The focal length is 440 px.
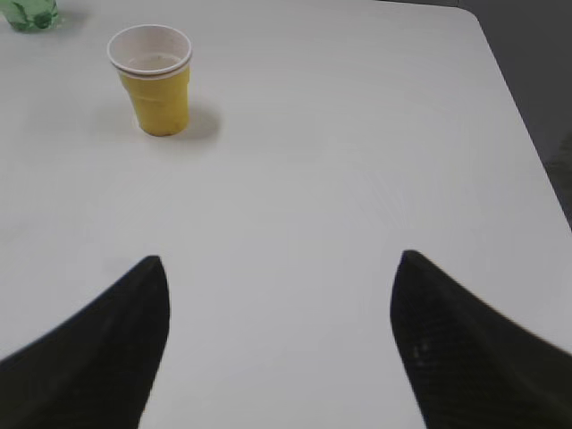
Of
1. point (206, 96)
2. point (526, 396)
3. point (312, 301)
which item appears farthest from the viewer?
point (206, 96)

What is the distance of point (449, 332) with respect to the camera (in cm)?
8.8

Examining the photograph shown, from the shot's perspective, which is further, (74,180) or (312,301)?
(74,180)

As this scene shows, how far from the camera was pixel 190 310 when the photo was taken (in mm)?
327

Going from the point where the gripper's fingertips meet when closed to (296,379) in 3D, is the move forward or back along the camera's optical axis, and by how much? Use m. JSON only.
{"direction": "forward", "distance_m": 0.182}

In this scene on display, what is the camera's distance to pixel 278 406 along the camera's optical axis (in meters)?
0.292

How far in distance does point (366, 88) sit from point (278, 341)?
309 millimetres

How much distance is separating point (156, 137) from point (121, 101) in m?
0.066

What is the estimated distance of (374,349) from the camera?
0.319 metres

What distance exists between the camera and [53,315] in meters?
0.319

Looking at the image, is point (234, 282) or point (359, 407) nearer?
point (359, 407)

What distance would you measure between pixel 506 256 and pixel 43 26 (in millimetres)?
558

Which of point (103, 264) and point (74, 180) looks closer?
point (103, 264)

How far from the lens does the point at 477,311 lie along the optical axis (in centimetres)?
8.8

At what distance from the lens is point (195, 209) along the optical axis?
0.383 m

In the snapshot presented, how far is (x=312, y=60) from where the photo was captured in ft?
1.730

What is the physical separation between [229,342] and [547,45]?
0.707 metres

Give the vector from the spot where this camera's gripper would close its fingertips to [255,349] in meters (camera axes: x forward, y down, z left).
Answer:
(0.193, 0.082, 0.022)

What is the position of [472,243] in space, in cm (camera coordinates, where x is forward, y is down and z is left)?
(38.1, 3.9, -15.9)

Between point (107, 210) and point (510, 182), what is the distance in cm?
37.3

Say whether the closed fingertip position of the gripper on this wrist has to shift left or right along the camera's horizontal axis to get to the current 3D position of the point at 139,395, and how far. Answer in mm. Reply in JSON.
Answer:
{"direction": "left", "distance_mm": 32}

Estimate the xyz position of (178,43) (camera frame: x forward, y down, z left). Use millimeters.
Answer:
(403, -141, 100)

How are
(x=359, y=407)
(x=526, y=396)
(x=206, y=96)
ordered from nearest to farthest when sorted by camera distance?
(x=526, y=396) < (x=359, y=407) < (x=206, y=96)

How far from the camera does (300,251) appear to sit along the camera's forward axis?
36.4 cm

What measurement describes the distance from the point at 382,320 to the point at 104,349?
0.925ft

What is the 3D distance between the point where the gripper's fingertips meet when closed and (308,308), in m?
0.222

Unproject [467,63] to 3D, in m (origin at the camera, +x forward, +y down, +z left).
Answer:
(0.544, -0.166, -0.222)
